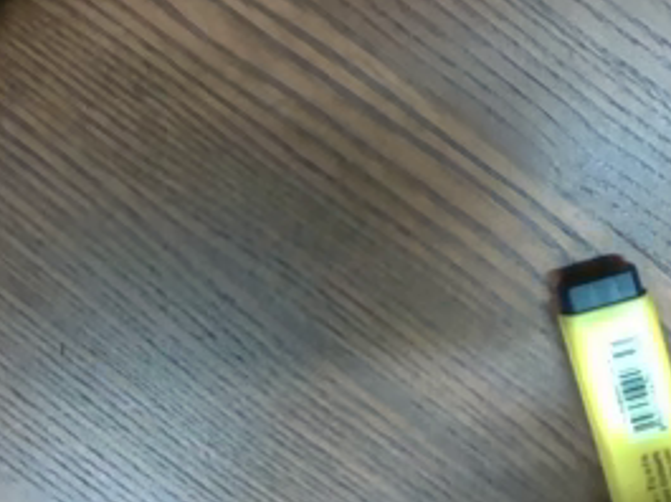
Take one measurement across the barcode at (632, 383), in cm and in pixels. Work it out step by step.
Real size ≈ 2.6 cm
Opposite edges: (620, 338), (646, 431)
Size in the image = √((646 − 620)² + (431 − 338)²) = 97 px
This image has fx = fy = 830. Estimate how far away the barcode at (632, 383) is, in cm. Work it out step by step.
Depth = focal length × real size / size in the image = 830 × 2.6 / 97 = 22.2 cm
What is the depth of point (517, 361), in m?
0.235
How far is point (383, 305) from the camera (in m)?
0.233
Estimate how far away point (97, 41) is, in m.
0.224
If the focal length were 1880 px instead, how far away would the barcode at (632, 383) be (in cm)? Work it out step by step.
Depth = focal length × real size / size in the image = 1880 × 2.6 / 97 = 50.4 cm
